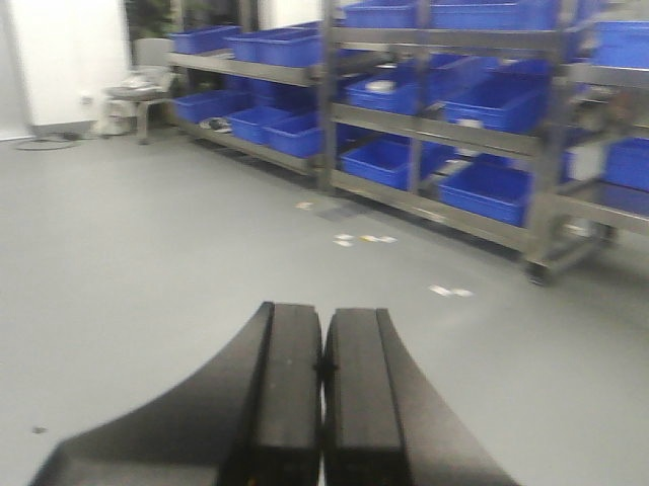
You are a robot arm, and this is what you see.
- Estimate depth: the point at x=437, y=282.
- 2002 millimeters
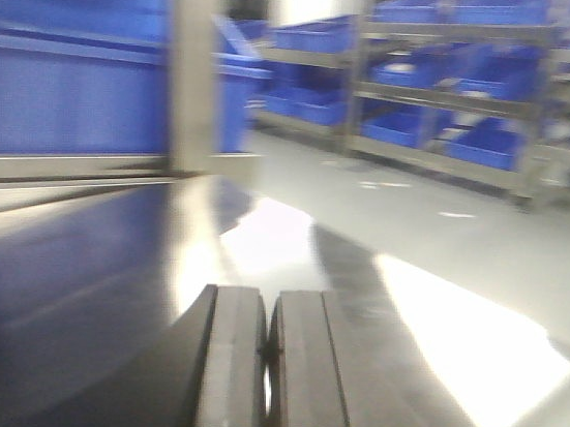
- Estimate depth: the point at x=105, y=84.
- 712 millimeters
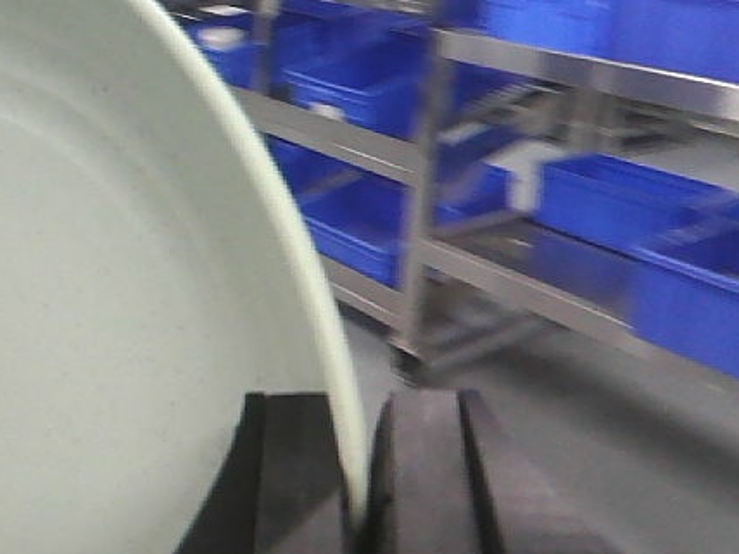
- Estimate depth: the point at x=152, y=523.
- 141 millimeters
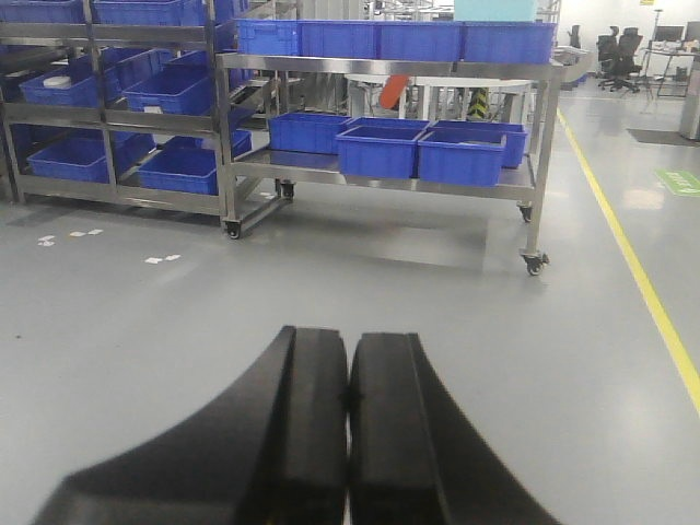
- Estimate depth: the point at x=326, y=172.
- 2452 millimeters
